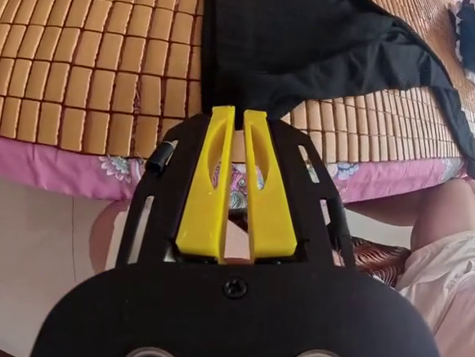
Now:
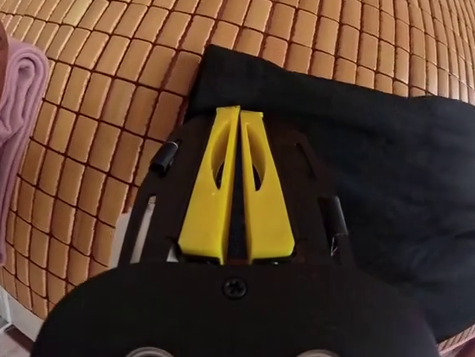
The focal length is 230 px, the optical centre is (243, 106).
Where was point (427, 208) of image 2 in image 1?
out of view
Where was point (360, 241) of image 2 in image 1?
out of view
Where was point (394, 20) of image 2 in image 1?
out of view
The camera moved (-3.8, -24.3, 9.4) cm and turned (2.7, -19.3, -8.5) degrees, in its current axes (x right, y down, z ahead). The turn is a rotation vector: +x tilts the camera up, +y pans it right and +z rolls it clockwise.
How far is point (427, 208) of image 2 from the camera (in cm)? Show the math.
Match in image 1: out of view, so can't triangulate
Estimated depth ≈ 18.0 cm
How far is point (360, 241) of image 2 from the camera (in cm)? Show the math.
Match in image 1: out of view, so can't triangulate
Estimated depth ≈ 17.3 cm
